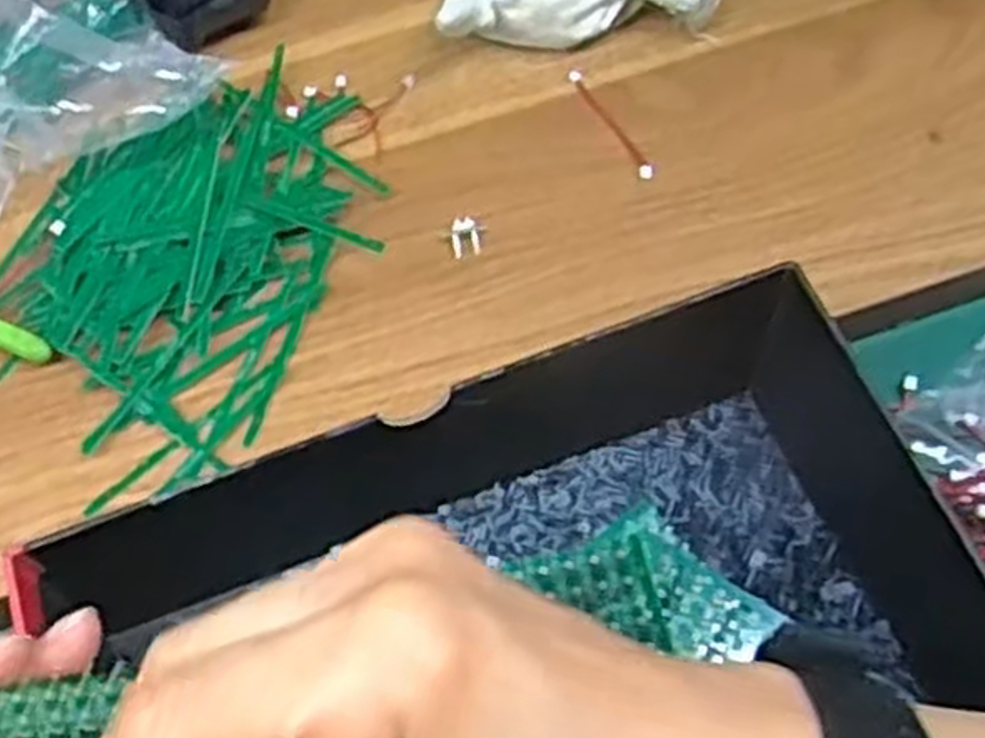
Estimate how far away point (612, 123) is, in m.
0.46
